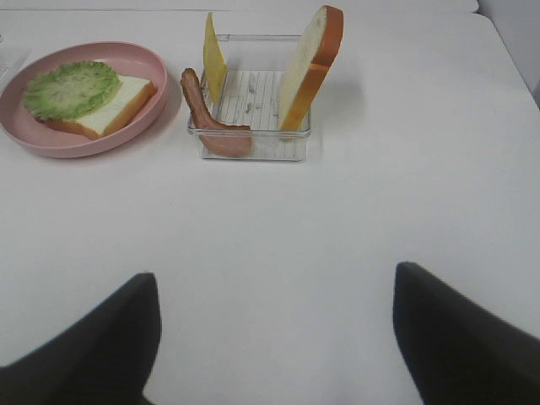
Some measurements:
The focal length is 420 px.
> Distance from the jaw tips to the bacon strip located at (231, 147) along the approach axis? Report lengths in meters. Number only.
0.351
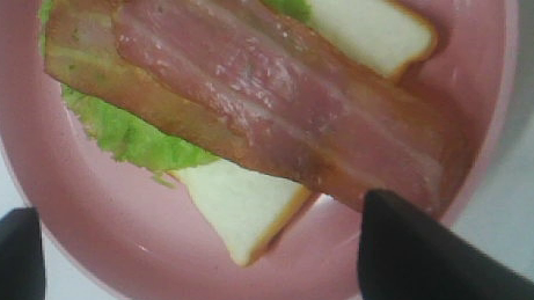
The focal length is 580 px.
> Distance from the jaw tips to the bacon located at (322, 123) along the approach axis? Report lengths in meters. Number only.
0.071
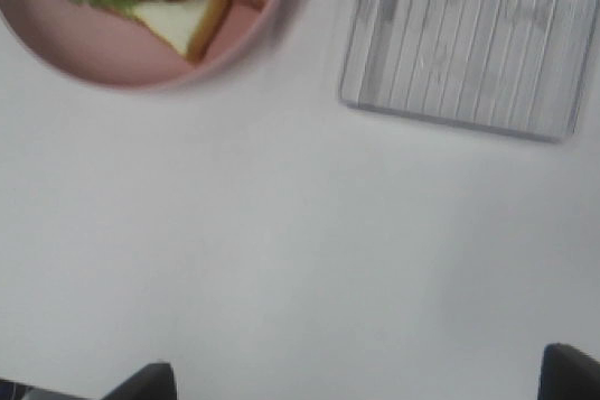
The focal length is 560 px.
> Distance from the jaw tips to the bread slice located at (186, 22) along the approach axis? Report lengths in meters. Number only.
0.277
